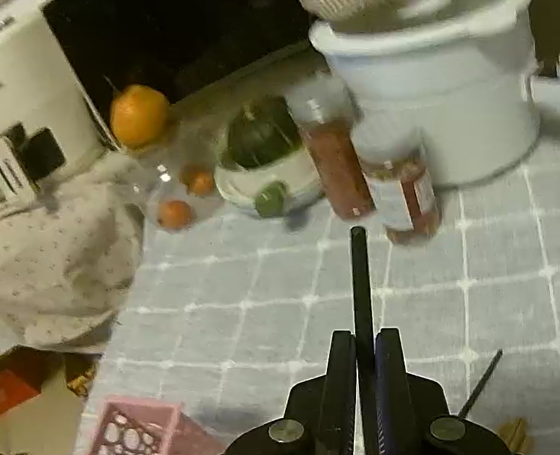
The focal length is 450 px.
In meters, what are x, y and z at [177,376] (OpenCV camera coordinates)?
(-0.105, 0.144, 0.415)

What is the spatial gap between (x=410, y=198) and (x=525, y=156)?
0.165 meters

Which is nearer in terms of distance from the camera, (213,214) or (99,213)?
(213,214)

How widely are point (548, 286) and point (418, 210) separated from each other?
5.22 inches

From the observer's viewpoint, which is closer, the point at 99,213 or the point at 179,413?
the point at 179,413

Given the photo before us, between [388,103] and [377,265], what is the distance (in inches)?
5.97

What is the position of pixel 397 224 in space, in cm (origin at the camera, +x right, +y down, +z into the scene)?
(10.7, -0.3, 39.7)

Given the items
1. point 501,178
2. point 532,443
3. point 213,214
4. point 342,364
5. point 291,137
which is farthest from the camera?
point 213,214

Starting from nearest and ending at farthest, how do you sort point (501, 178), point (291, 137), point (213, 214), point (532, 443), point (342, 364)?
point (342, 364), point (532, 443), point (501, 178), point (291, 137), point (213, 214)

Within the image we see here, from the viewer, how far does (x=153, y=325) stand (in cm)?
48.1

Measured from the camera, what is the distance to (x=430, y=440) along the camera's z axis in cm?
7.0

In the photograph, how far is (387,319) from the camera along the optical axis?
36.3 centimetres

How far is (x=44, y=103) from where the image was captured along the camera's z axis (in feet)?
2.059

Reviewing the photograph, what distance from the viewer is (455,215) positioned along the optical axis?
411 mm

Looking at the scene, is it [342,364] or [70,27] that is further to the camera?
[70,27]

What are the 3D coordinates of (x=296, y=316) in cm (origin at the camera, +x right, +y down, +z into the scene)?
(1.4, 8.2, 40.9)

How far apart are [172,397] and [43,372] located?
856 mm

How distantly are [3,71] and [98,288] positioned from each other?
1.305ft

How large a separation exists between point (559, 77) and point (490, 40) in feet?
0.255

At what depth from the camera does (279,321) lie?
0.412 meters

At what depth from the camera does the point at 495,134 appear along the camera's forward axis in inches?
15.08

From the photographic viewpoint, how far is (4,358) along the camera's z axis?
0.912 m

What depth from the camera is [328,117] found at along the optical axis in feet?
1.311
